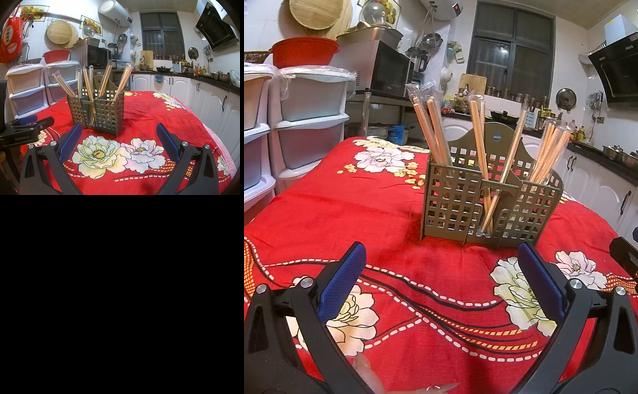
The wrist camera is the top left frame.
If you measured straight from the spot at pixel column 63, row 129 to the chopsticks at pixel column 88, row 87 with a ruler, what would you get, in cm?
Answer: roughly 16.7 cm
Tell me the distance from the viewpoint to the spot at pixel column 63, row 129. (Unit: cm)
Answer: roughly 25.9 cm
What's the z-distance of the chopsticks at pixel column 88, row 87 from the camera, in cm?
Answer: roughly 28.2 cm
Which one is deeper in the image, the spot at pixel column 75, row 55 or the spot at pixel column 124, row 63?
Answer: the spot at pixel column 124, row 63
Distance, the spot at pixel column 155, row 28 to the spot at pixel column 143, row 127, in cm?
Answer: roughly 275.2 cm
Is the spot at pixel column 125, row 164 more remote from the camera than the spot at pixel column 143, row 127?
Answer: no
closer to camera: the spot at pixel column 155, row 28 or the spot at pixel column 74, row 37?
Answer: the spot at pixel column 74, row 37
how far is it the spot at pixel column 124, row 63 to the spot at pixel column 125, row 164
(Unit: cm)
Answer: roughly 175.6 cm
